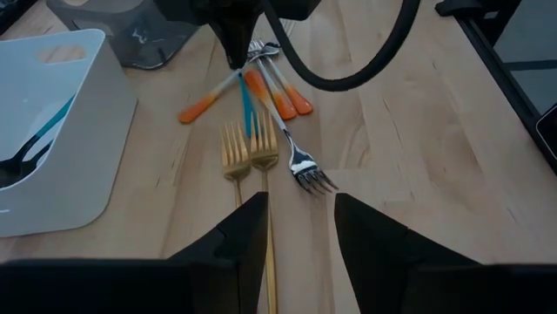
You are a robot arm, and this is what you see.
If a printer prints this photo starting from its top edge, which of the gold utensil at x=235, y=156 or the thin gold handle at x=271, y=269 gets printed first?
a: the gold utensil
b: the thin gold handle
a

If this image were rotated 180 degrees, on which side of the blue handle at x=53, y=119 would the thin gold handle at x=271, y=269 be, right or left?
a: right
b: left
b

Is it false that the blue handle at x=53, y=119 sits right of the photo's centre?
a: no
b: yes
b

